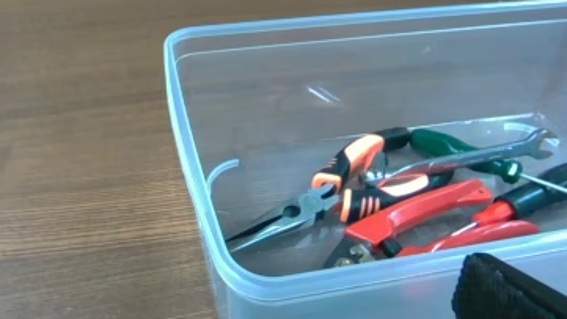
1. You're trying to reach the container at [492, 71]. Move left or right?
right
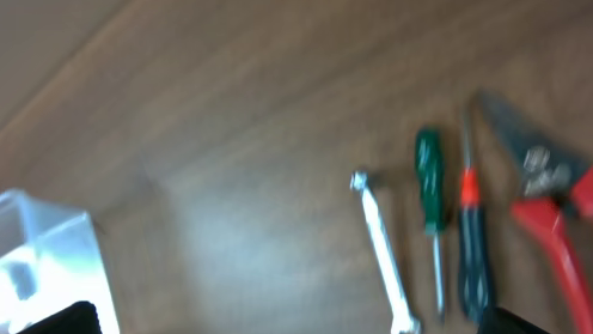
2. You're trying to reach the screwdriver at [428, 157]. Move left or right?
right
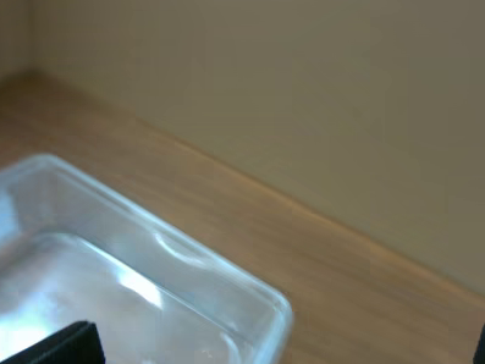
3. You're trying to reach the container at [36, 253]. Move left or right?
left
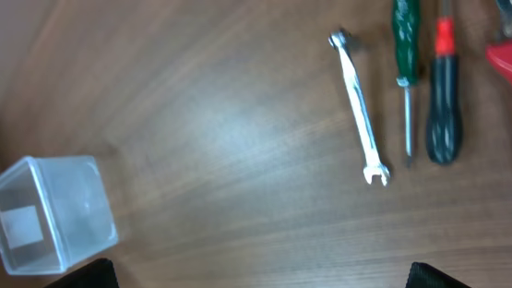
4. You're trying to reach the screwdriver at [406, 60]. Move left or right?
right
